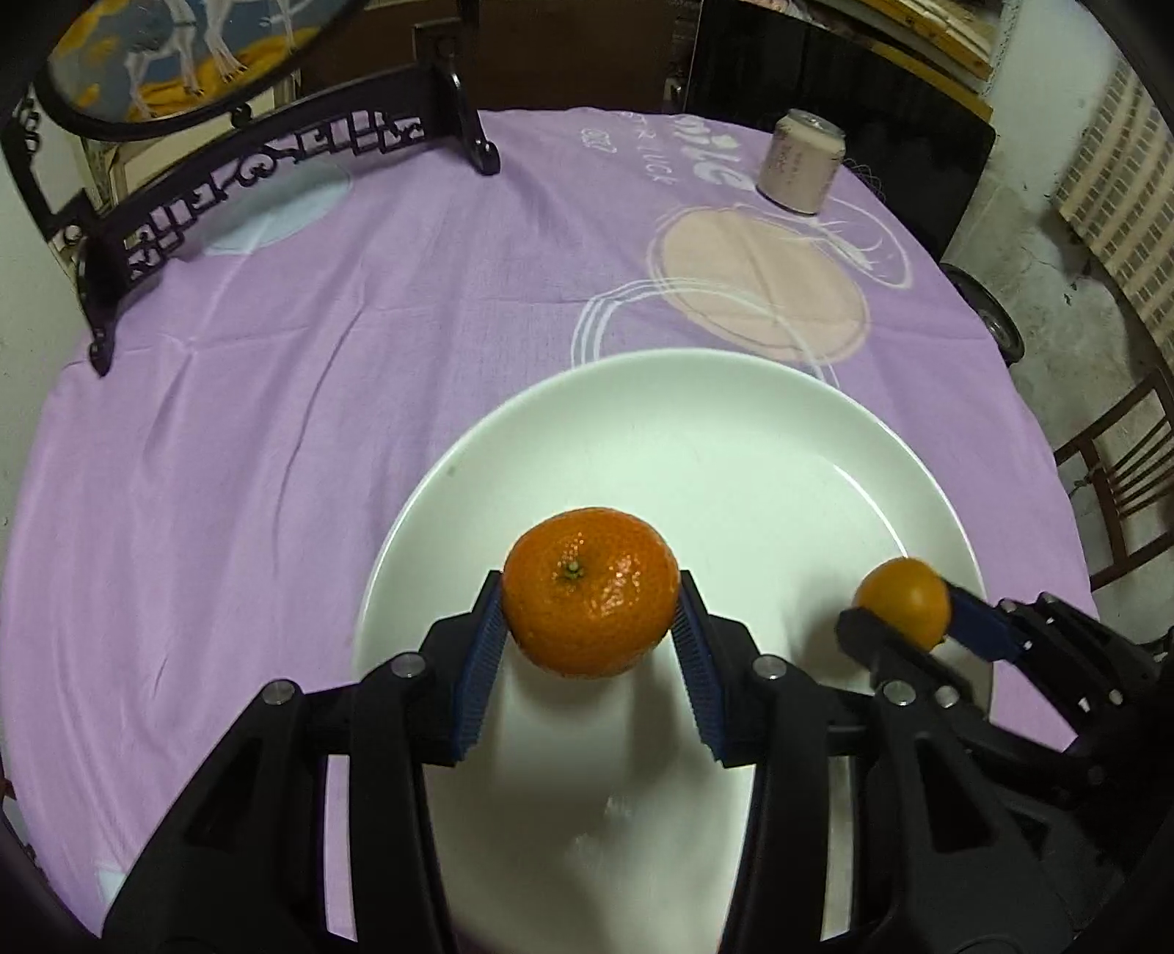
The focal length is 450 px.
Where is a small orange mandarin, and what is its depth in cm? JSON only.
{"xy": [588, 581], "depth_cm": 9.8}
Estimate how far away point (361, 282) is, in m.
0.229
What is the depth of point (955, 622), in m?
0.113
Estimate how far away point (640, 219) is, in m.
0.285
